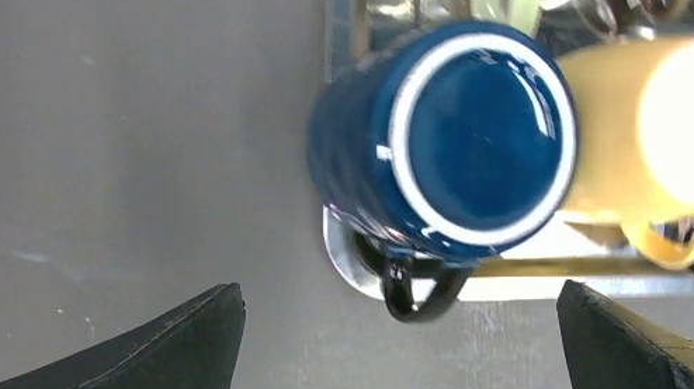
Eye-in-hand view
hmm, the blue mug located at <441, 152>... left of my hand or right? right
What's the approach distance from the fingertips to the pale yellow mug located at <676, 113>? 6.7 cm
how far do I still have to push forward to be even with the metal tray located at <377, 0> 16.8 cm
would 10 cm of forward travel leave the gripper short of the blue mug located at <441, 152>
Yes or no? no
